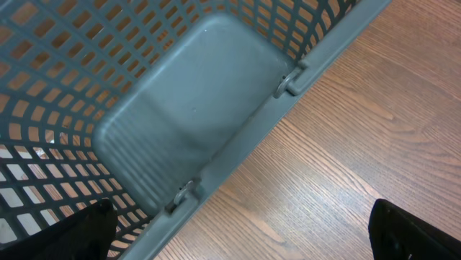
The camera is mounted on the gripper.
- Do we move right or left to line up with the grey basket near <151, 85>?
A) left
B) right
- A) left
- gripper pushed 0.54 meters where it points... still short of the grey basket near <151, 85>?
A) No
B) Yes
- A) No
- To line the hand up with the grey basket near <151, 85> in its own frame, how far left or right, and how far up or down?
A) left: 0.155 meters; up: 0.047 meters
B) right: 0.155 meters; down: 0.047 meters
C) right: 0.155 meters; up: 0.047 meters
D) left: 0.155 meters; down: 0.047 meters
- D) left: 0.155 meters; down: 0.047 meters
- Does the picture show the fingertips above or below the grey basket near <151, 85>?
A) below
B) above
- A) below
